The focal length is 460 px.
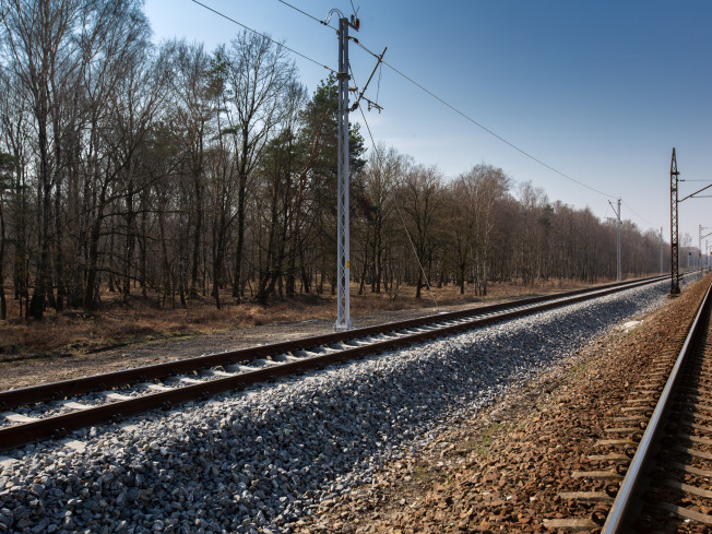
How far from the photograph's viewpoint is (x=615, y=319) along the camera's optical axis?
20.2 m

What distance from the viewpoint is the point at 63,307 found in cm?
2184

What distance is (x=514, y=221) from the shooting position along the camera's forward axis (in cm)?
5619

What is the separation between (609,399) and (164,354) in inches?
358

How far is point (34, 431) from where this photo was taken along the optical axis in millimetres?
4663

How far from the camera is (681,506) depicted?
367 cm

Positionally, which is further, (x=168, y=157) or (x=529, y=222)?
(x=529, y=222)

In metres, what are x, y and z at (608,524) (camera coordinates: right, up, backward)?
(1.75, -1.79, -3.20)

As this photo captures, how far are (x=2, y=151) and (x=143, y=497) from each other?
32.4 meters

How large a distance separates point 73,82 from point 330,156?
14604 mm

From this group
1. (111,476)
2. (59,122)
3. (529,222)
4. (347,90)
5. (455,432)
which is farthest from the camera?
(529,222)

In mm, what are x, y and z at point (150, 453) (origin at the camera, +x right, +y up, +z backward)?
(-2029, -1839, -4444)

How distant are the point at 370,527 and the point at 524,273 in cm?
7131

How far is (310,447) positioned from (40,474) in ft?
9.04

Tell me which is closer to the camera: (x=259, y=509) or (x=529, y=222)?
(x=259, y=509)

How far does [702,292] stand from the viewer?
3340 centimetres

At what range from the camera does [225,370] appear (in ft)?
26.0

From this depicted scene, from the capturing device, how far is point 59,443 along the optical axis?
4638 millimetres

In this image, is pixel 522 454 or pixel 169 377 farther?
pixel 169 377

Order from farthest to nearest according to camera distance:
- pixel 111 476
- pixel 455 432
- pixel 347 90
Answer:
pixel 347 90, pixel 455 432, pixel 111 476

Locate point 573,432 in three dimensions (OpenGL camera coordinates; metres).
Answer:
(2.61, -1.99, -5.51)

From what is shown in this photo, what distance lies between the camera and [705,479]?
162 inches

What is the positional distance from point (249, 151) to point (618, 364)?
23154mm
